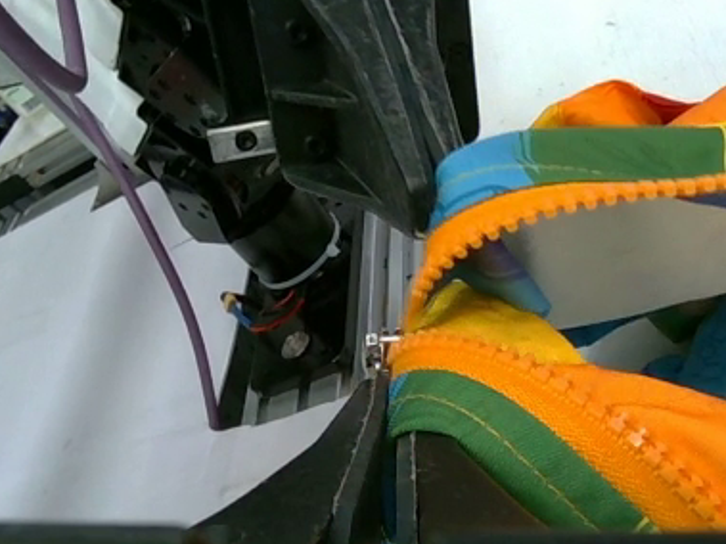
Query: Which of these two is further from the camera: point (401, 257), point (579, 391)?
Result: Point (401, 257).
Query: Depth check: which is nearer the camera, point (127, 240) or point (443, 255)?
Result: Point (443, 255).
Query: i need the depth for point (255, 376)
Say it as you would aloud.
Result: Forty-seven centimetres.
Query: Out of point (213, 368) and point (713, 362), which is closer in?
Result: Point (713, 362).
